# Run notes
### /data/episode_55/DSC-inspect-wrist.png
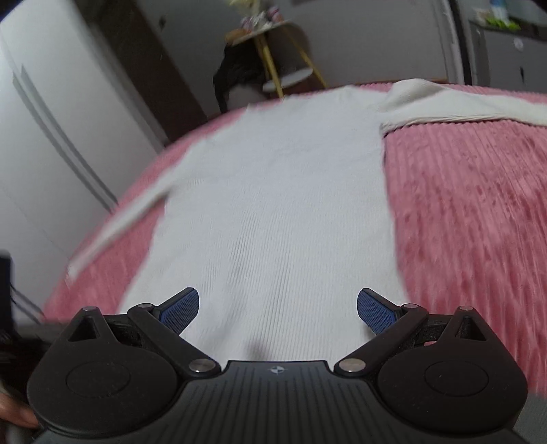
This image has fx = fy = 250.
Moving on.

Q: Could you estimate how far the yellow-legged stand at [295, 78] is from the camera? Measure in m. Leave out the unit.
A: 1.54
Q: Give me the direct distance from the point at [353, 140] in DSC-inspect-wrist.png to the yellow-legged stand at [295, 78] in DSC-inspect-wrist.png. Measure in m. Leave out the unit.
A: 1.51
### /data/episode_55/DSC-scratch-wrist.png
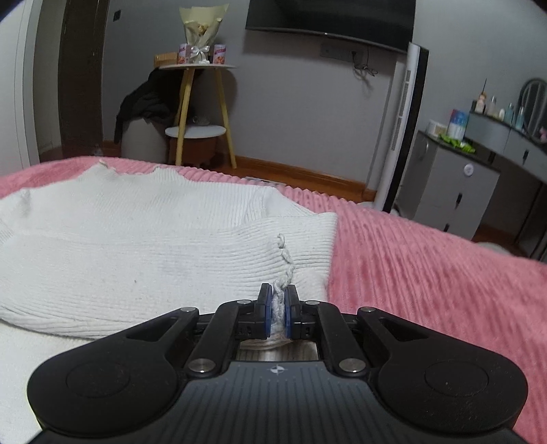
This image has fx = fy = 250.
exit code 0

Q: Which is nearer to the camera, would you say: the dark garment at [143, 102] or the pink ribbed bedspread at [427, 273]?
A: pink ribbed bedspread
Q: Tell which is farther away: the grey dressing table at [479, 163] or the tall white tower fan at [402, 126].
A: tall white tower fan
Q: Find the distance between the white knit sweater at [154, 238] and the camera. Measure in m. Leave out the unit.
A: 0.19
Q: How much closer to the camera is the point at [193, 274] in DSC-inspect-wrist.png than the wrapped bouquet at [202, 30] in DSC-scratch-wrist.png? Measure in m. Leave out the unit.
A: 0.75
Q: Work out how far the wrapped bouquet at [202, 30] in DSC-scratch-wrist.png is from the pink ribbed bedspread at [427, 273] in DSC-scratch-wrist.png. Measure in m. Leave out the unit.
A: 1.53
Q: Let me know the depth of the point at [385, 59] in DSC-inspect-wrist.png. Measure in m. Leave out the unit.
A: 1.37
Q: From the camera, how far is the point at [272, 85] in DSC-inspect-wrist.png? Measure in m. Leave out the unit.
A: 1.59
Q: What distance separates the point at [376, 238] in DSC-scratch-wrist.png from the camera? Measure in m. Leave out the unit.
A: 0.25
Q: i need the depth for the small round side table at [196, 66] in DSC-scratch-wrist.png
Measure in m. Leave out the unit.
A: 1.10
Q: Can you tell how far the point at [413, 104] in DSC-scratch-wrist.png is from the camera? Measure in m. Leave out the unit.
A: 1.02
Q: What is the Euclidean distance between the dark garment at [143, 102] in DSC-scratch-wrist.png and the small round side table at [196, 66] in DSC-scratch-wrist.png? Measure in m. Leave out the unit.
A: 0.44
